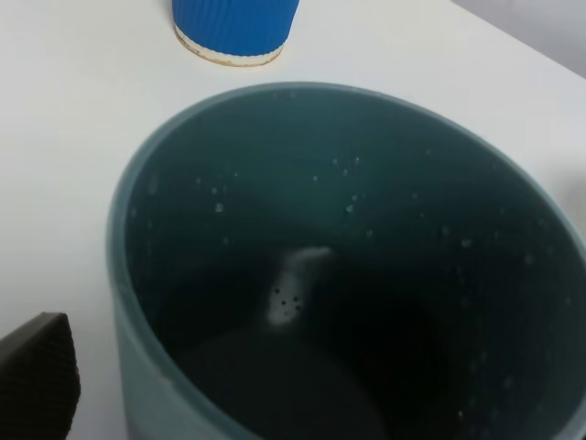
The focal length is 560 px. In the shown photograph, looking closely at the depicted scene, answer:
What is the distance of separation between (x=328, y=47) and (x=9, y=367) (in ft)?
0.853

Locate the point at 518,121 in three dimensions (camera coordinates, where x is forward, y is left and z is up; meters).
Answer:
(0.319, -0.127, 0.056)

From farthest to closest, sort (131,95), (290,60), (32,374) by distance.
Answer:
1. (290,60)
2. (131,95)
3. (32,374)

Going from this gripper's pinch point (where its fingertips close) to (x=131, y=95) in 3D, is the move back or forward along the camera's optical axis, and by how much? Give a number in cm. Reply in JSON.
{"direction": "forward", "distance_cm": 12.1}

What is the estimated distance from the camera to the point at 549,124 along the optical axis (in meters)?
0.329

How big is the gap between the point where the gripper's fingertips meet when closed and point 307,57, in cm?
21.3

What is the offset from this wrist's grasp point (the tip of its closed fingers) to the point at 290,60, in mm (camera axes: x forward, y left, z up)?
(171, 5, 113)

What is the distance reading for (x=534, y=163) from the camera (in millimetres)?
292

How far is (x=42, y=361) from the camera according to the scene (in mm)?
103

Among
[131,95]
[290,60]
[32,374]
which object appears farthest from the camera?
[290,60]

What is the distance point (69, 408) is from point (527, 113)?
30.0 centimetres

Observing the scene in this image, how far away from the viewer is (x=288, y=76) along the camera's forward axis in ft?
0.923

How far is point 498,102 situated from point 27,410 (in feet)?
0.989

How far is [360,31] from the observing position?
1.112 feet

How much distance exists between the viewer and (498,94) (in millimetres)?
335

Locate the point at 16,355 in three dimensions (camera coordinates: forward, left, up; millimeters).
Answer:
(96, 47, -23)

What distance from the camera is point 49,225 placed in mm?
186

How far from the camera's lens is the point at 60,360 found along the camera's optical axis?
0.363 feet

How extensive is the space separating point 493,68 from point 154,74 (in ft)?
0.716

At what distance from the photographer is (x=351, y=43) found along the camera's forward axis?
0.325 metres

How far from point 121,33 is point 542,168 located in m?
0.221

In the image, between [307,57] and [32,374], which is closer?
[32,374]

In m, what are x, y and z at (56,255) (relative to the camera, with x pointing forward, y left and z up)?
(0.180, 0.076, -0.011)

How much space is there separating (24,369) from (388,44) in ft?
0.968

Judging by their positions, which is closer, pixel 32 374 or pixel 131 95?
pixel 32 374

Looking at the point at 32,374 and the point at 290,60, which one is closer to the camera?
the point at 32,374
